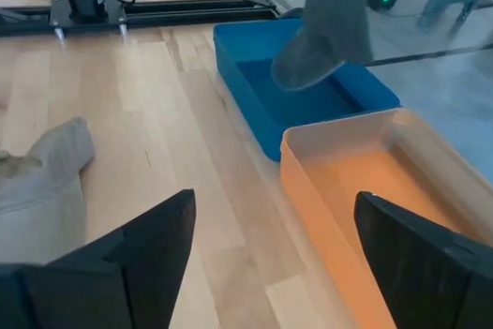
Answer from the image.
<question>Suppose the image is cut down the middle and the two halves trade places. Would the part of the orange bin at pixel (378,154) then sit in the left-hand half?</question>
<answer>yes</answer>
<question>If you had to point to where the fabric at pixel (18,211) isn't, would you point left or right of centre?</question>
<answer>right</answer>
